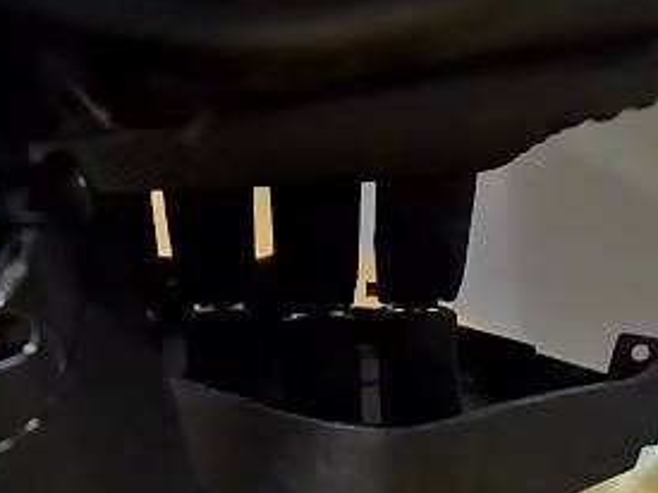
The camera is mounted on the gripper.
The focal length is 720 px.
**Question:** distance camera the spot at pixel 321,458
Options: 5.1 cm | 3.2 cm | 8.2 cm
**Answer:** 8.2 cm

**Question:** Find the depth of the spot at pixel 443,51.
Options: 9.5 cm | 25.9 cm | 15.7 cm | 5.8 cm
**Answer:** 5.8 cm

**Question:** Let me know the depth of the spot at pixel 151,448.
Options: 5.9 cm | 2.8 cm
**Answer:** 5.9 cm

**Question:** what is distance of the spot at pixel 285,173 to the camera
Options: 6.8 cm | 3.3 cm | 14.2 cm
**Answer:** 6.8 cm

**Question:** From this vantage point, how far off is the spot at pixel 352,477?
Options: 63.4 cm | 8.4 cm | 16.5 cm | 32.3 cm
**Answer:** 8.4 cm

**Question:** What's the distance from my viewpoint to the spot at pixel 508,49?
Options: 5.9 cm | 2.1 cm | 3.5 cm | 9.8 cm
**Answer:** 5.9 cm

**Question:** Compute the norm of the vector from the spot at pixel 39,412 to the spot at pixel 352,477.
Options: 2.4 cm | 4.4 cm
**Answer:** 4.4 cm

